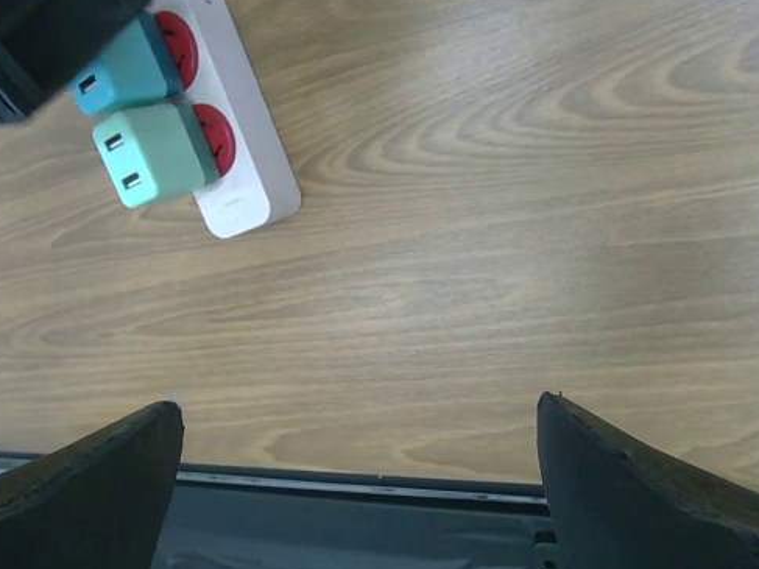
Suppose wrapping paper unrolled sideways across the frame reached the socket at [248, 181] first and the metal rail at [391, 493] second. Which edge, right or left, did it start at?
Left.
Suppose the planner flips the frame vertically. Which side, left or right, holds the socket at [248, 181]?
Left.
